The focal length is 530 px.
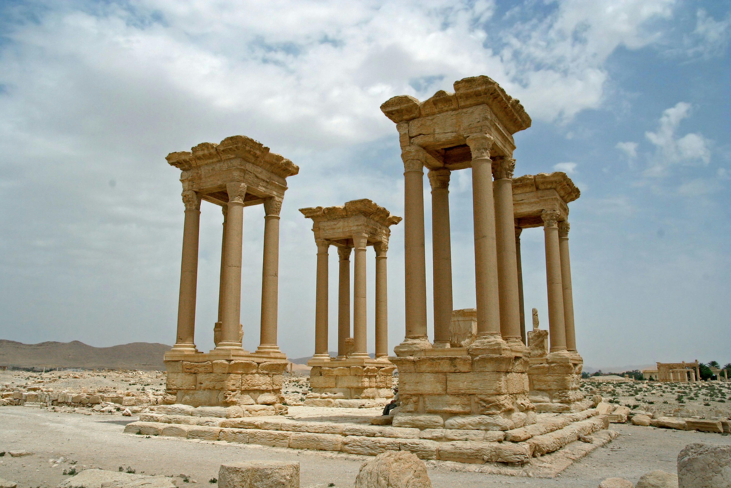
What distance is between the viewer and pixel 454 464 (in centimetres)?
1002

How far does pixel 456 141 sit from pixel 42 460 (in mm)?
11786

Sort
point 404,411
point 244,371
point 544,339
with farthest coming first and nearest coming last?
point 544,339 > point 244,371 > point 404,411

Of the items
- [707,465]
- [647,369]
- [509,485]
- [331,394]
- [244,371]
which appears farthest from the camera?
[647,369]

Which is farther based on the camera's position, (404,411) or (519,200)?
(519,200)

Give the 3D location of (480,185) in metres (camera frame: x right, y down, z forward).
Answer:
(2.83, -1.45, 13.17)

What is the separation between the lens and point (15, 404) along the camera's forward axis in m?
24.5

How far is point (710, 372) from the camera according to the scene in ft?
204

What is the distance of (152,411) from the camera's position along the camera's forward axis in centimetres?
1616

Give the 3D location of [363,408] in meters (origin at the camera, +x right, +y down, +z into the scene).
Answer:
(-0.09, 6.24, 20.33)

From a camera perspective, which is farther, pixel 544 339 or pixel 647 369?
pixel 647 369

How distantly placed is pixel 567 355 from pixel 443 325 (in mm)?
6839

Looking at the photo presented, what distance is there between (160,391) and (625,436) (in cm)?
2488

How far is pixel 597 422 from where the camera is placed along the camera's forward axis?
52.4 ft

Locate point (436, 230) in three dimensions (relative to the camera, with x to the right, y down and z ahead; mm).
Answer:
(2015, -373, 15266)

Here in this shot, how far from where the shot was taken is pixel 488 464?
9922 mm

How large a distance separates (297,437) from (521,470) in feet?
16.8

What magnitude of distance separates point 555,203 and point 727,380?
155 ft

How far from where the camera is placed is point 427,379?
39.9 ft

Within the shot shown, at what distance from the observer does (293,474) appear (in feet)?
23.1

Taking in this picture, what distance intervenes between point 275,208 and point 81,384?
25.1m

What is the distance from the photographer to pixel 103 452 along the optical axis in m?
11.7
